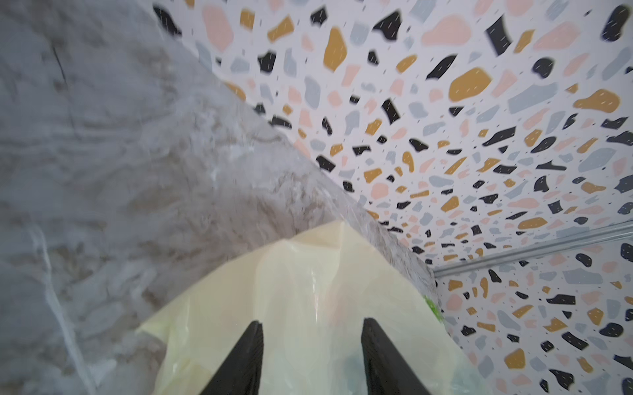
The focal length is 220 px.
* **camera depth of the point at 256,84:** 443 millimetres
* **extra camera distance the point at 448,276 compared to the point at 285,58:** 467 millimetres
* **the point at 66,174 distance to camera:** 223 millimetres
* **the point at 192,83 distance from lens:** 372 millimetres
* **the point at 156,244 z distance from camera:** 255 millimetres
